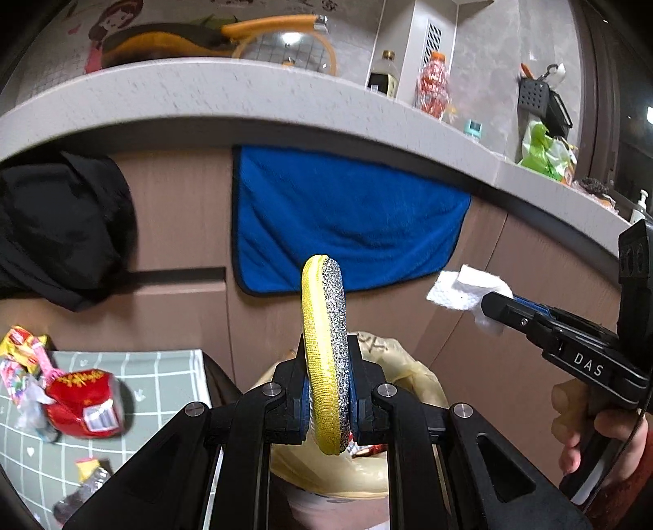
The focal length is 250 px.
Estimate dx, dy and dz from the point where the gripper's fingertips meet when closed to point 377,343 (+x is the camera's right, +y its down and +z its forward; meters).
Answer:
(0.076, 0.069, 0.236)

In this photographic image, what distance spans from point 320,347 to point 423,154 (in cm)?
27.1

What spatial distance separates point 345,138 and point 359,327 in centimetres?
29.3

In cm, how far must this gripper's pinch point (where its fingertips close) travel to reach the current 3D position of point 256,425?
7.3

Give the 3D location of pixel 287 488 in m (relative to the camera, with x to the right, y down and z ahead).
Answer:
(-0.047, 0.245, 0.207)

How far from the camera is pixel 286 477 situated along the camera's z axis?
0.20 m

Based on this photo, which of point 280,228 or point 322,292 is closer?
point 322,292

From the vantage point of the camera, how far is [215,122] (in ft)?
0.59

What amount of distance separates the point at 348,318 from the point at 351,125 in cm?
27.7

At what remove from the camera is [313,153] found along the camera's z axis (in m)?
0.23

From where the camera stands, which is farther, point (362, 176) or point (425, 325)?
point (425, 325)

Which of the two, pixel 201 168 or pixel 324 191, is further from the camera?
pixel 324 191

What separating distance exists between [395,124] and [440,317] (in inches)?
15.85

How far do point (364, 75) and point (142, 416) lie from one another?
102.4 cm

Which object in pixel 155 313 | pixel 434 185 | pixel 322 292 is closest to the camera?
pixel 322 292

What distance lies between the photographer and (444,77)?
435 millimetres

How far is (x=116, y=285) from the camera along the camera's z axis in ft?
0.70

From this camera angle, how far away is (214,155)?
196 millimetres

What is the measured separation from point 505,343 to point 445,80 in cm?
61.8

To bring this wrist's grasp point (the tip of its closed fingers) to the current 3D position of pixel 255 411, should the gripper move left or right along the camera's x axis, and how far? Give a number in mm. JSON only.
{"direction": "left", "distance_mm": 22}

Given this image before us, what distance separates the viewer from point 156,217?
0.656 feet

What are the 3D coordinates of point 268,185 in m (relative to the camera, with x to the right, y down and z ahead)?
(-0.056, -0.085, 0.223)

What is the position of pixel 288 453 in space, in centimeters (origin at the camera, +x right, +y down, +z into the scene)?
(-4.0, 18.1, 20.6)

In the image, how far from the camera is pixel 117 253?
180 millimetres

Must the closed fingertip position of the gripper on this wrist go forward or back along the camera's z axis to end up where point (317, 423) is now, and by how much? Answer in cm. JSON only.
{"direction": "back", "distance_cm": 5.3}

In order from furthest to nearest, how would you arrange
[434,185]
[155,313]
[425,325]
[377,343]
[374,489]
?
[425,325]
[377,343]
[434,185]
[155,313]
[374,489]

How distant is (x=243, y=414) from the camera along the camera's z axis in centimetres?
6.5
